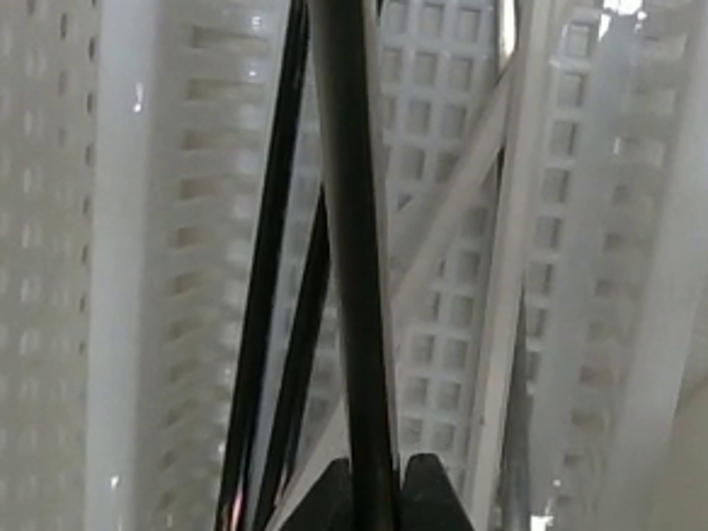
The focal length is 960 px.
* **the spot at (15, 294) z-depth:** 158 mm
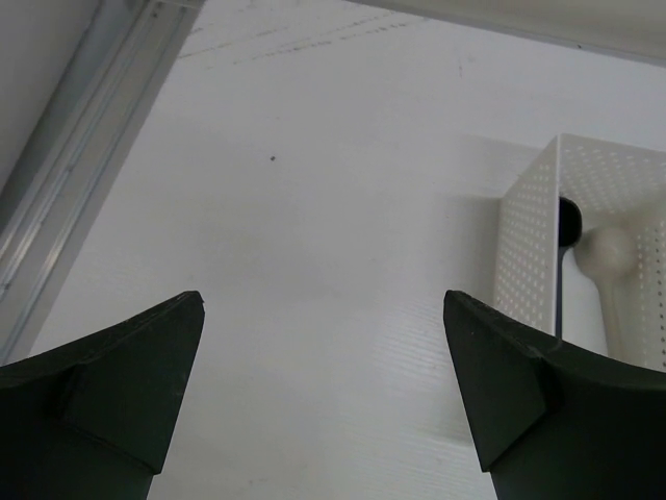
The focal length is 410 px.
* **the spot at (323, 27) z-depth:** 443 mm
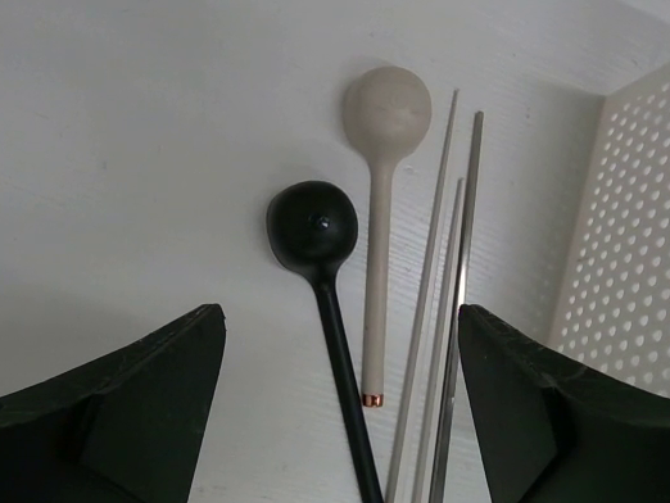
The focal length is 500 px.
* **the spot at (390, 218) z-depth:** 270 mm
